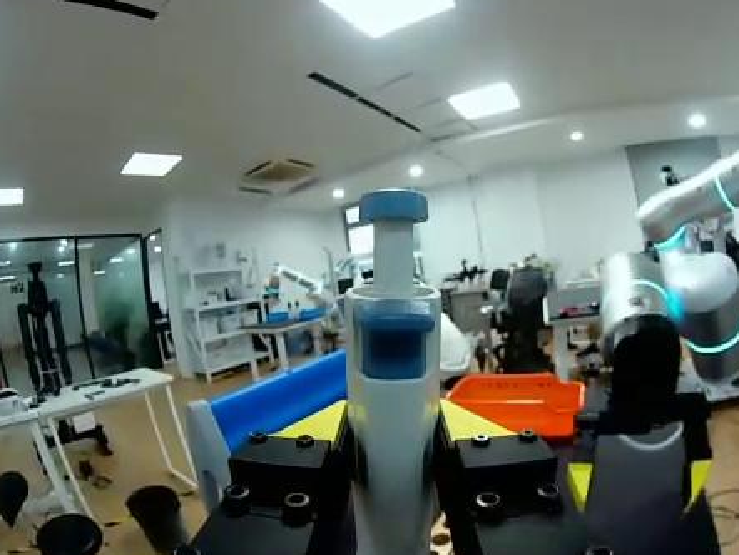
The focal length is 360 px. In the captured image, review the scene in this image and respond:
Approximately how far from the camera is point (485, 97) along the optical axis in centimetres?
287.9

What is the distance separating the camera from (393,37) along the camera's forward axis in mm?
1977

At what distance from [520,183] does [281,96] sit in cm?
383.1

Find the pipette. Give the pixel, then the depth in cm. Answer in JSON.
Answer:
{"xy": [393, 405], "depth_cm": 8.7}

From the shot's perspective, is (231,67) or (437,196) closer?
(231,67)

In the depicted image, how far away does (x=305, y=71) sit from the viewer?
2.253 meters

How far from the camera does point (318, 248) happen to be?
21.188 ft

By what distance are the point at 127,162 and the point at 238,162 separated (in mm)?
1330

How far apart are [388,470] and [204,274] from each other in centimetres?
506.5

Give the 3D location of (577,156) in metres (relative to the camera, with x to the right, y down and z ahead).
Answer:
(3.117, -1.832, 4.473)

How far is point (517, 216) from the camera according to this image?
4.989m

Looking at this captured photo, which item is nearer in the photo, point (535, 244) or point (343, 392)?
point (343, 392)

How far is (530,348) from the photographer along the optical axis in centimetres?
160.7

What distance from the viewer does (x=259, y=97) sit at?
251.5 cm

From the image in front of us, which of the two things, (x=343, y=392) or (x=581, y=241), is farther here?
(x=581, y=241)

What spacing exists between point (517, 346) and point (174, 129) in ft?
10.409

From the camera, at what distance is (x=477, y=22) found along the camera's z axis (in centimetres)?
181.6

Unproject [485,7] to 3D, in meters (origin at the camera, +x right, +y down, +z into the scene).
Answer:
(0.697, -1.690, 1.656)
